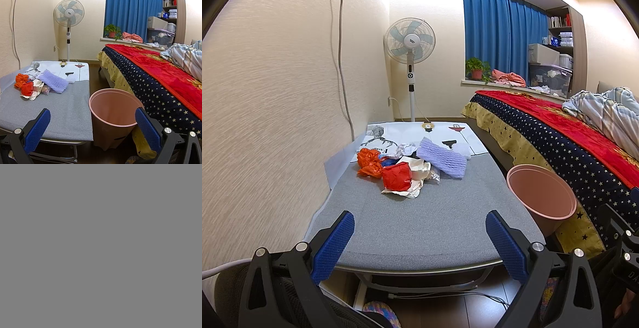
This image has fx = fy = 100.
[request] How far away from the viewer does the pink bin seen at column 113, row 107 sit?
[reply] 0.575 metres
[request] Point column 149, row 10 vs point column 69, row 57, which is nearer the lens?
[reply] point column 69, row 57
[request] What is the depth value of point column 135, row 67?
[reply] 0.555 metres
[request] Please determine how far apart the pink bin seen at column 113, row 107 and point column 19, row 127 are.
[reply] 0.476 metres
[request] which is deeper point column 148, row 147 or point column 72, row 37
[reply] point column 72, row 37
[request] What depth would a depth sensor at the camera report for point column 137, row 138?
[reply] 0.402 metres
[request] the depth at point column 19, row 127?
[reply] 0.232 metres
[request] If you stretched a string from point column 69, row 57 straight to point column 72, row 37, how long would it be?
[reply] 0.371 metres
